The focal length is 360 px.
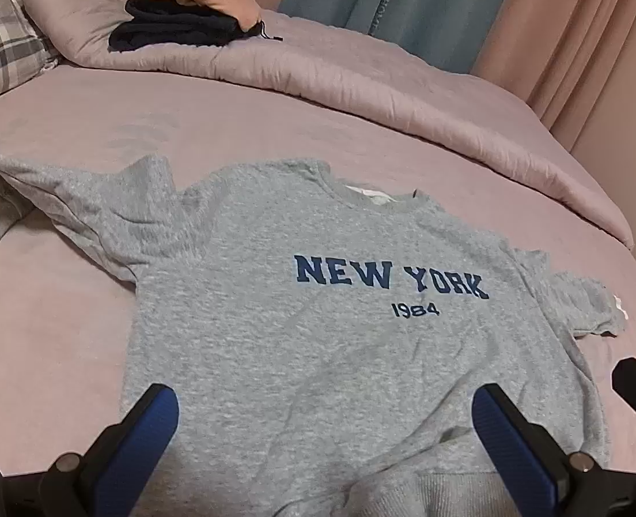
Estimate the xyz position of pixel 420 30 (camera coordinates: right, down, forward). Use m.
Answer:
(0.401, -0.931, 1.178)

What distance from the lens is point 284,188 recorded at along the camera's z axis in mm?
397

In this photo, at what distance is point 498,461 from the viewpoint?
80 millimetres

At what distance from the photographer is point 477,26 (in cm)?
112.8

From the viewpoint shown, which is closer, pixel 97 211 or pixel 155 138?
pixel 97 211

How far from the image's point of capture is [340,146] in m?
0.531

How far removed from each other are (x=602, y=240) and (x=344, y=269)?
0.788m

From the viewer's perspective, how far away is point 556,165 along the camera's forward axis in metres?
0.697

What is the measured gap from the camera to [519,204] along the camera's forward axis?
0.611 meters

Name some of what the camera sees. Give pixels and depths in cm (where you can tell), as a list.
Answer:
- folded dark navy garment (173,27): 55.6 cm
- mauve bed sheet (12,324)
- rumpled mauve quilt (329,76): 62.4 cm

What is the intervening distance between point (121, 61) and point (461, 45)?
126.0cm

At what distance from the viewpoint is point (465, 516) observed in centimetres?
14.5

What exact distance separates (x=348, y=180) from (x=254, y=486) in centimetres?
37.1

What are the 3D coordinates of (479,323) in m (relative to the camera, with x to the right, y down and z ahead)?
(0.159, 0.062, 0.320)

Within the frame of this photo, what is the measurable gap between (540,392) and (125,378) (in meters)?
0.341

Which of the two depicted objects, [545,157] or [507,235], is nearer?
[507,235]

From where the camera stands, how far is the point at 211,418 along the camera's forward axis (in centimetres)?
18.7

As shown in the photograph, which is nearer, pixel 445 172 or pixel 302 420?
pixel 302 420
